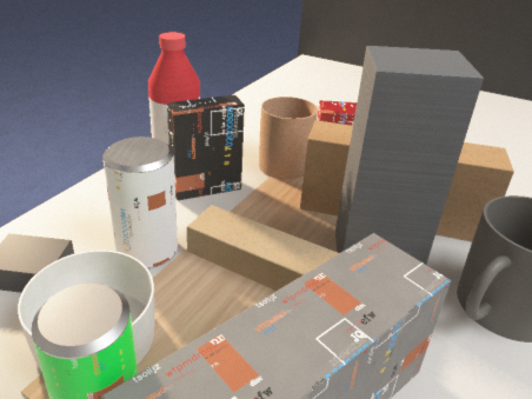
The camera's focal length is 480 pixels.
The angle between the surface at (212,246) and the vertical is 0 degrees.
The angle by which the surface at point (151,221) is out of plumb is 0 degrees.
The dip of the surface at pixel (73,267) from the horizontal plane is 89 degrees.
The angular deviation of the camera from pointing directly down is 56 degrees.
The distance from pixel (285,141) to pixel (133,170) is 24.5 cm.
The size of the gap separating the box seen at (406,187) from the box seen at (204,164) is 13.6 cm.
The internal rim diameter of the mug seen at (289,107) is 7.1 cm.
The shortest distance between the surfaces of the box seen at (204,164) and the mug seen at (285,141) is 4.1 cm.
